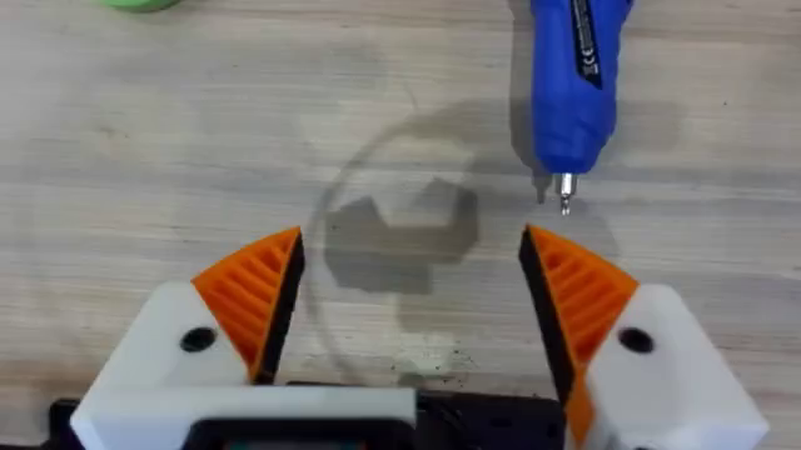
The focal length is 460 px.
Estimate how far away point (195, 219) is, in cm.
30.9
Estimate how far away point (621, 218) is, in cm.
29.8
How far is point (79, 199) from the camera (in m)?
0.31
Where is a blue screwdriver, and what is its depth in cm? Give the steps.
Pixel: (577, 24)
Endpoints: (532, 107), (615, 107)
Span in pixels = 615 - 532 = 83 px
Real span: about 4.3 cm
Distance from the camera = focal length * real span / span in pixels = 460 * 4.3 / 83 = 23.8 cm
